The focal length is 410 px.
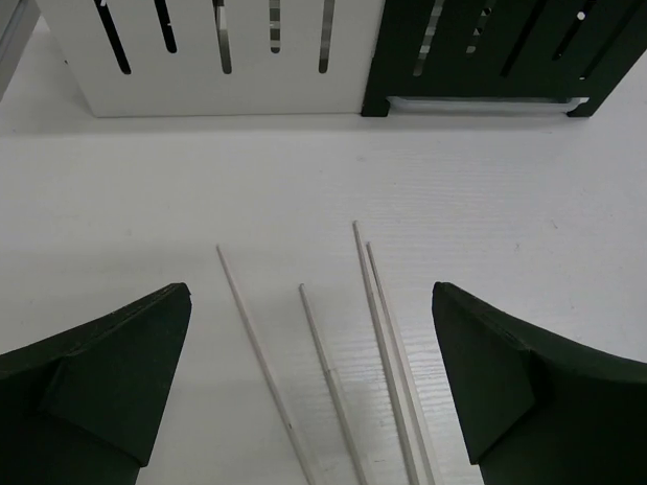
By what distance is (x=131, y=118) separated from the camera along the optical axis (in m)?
0.276

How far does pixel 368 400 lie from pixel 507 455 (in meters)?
0.111

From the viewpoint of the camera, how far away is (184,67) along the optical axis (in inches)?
10.08

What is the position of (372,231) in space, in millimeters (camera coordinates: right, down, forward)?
(29, -6, 244)

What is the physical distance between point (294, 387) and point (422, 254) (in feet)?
0.344

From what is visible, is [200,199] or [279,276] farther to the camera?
[200,199]

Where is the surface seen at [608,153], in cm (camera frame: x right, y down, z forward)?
(20.8, -6.5, 29.5)

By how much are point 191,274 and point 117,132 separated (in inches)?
4.71

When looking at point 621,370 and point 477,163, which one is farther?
point 477,163

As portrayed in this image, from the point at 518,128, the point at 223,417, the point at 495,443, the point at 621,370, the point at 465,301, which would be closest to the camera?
the point at 621,370

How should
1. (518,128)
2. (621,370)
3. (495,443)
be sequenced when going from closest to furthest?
(621,370), (495,443), (518,128)

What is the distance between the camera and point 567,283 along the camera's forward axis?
0.775ft

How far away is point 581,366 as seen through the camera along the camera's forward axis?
71 millimetres

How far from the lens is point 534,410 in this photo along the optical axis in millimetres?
78

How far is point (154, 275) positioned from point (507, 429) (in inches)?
7.30

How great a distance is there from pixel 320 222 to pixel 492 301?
0.354ft

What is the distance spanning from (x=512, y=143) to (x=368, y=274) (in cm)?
15.5

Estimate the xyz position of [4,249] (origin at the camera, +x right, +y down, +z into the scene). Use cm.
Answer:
(-17.2, 0.4, 21.9)

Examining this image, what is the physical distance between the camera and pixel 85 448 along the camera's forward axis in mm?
86

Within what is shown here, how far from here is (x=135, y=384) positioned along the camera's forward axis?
0.108 m

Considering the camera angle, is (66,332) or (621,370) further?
(66,332)

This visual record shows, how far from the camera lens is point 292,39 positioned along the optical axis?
249 millimetres

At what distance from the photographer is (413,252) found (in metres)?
0.239
